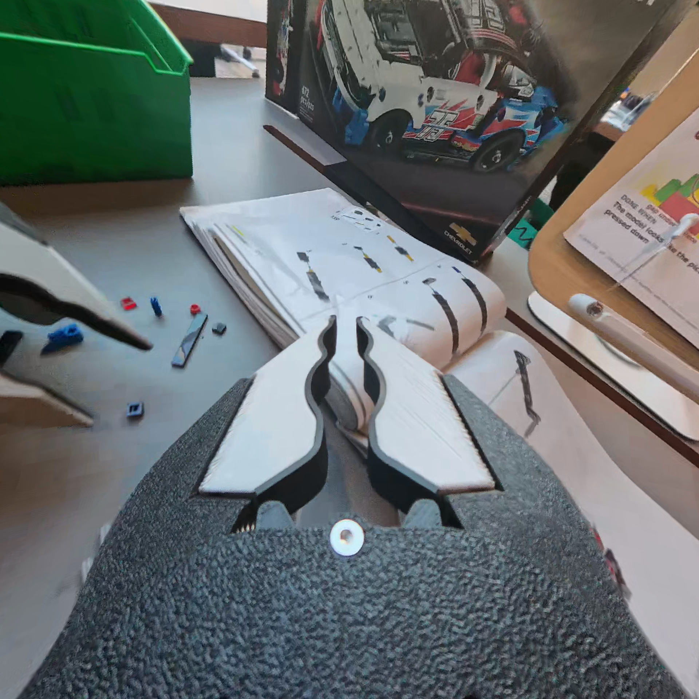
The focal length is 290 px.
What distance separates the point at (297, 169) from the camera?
398 millimetres or so.
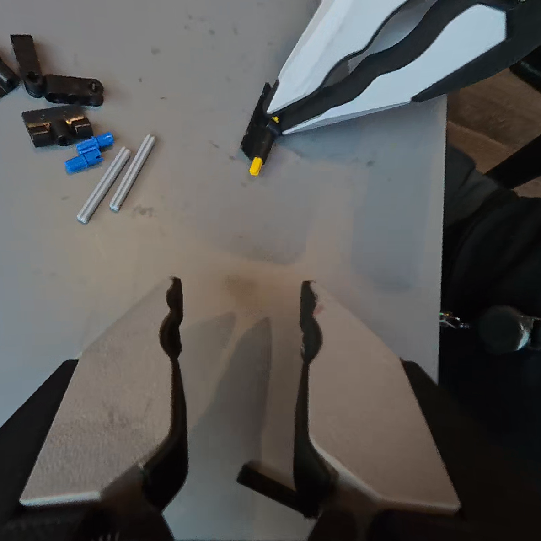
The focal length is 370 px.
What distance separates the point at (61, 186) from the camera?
156 millimetres or so.
